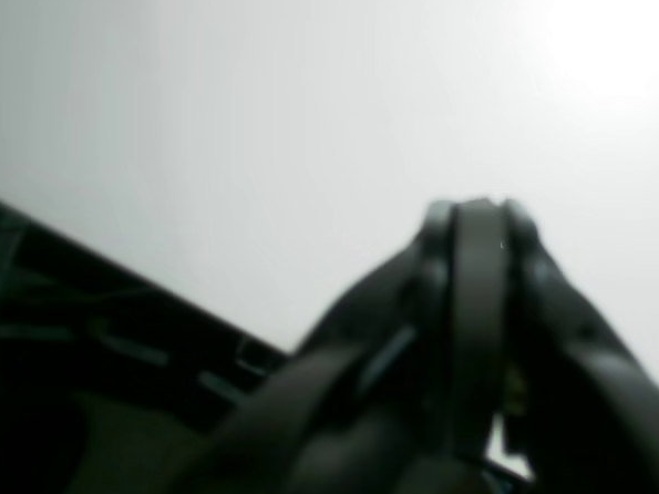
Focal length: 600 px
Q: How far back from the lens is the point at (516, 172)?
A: 16.7cm
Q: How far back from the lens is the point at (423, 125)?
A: 17.3cm
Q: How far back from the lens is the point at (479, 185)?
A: 16.8cm
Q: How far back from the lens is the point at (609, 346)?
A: 7.7cm
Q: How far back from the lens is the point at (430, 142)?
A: 17.2cm
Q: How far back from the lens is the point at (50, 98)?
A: 19.1cm
